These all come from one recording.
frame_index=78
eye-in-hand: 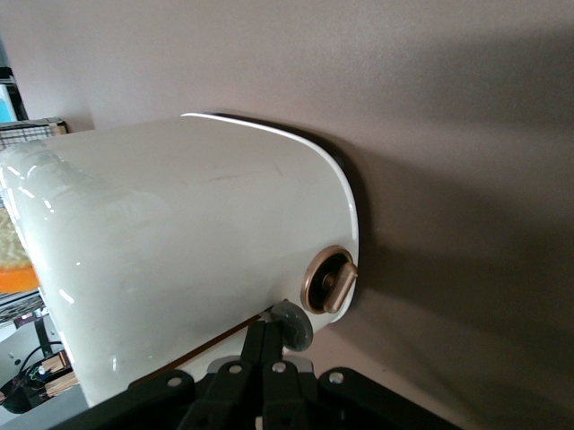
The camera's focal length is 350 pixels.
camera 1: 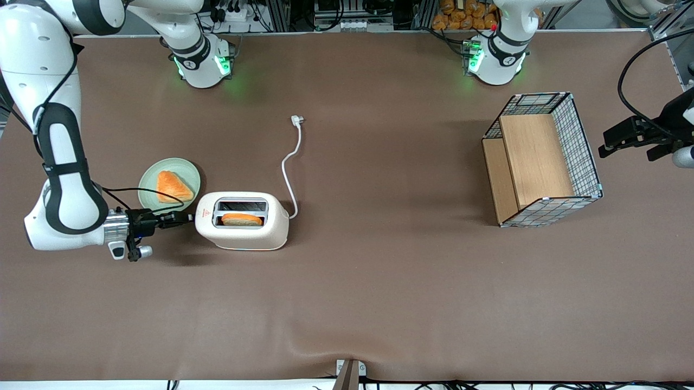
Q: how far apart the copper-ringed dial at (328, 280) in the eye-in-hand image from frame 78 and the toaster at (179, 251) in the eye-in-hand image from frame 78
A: About 8cm
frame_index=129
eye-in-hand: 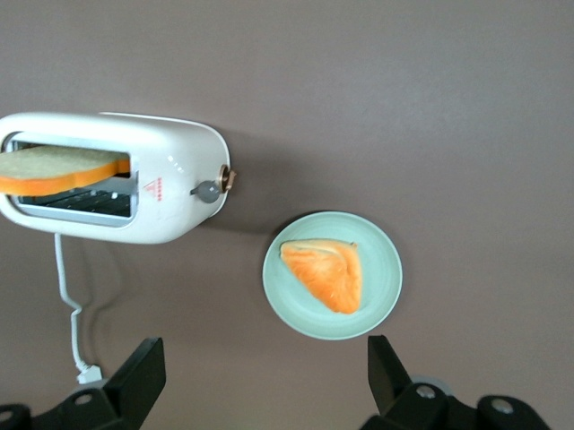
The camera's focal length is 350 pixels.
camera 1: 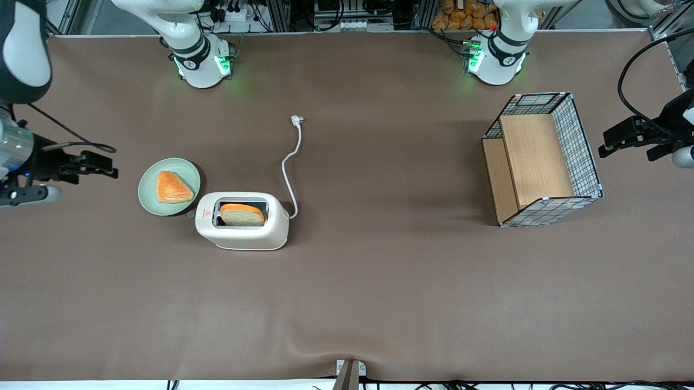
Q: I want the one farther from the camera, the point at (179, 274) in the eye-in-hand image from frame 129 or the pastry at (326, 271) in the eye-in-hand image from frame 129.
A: The point at (179, 274) in the eye-in-hand image from frame 129
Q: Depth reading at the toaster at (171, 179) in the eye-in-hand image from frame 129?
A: About 34cm
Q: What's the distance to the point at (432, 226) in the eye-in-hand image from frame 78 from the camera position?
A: About 18cm
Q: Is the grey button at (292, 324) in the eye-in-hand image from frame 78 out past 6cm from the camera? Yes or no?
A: Yes
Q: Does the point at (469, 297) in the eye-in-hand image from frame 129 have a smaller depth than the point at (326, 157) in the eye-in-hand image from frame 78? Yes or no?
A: No
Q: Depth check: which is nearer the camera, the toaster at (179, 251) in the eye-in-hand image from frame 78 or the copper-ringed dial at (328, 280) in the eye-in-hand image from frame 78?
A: The toaster
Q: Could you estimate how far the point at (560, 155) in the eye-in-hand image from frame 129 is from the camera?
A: About 45cm
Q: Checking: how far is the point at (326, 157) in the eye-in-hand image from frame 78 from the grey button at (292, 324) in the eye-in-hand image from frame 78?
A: About 9cm
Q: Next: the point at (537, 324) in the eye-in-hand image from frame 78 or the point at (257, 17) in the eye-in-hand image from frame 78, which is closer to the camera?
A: The point at (537, 324) in the eye-in-hand image from frame 78
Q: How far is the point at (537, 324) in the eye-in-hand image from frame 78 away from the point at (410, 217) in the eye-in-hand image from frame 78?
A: About 7cm
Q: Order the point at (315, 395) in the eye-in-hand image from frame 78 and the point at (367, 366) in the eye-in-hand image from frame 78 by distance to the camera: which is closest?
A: The point at (315, 395) in the eye-in-hand image from frame 78
